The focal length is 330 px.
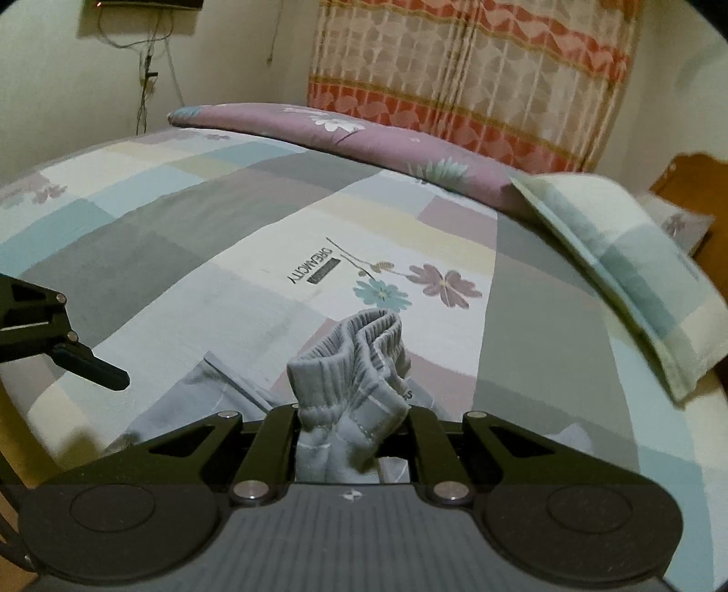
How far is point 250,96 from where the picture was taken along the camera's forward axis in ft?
6.772

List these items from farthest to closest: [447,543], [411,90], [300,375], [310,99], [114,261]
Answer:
[310,99], [411,90], [114,261], [300,375], [447,543]

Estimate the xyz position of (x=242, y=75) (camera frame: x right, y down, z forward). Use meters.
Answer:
(-0.774, -1.679, 1.872)

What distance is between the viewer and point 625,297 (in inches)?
19.73

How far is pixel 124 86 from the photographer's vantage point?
1133 millimetres

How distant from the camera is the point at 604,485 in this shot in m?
0.046

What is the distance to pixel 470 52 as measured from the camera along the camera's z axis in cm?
172.6

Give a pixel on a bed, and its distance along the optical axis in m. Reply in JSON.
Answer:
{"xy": [190, 237], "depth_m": 0.436}

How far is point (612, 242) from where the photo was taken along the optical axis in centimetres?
54.9

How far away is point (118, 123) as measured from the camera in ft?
4.034

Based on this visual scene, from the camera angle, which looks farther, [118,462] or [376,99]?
[376,99]

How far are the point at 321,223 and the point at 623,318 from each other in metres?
0.616

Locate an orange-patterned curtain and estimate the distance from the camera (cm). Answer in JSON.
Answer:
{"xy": [478, 78], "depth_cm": 182.1}

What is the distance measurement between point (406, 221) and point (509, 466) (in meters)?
0.604

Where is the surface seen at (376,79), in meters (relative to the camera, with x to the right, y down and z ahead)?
(0.179, -1.726, 2.072)

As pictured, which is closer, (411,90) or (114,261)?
(114,261)

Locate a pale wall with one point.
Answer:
(54, 91)

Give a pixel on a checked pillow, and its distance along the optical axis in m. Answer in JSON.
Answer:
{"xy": [637, 273], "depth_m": 0.485}

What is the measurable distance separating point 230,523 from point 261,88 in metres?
2.814

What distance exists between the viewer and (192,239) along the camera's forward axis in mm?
431

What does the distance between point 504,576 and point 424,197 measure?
817mm
